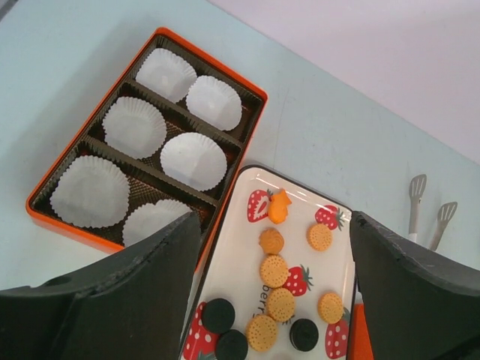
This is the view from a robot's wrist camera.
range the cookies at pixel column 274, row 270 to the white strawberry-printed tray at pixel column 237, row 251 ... 6.4 cm
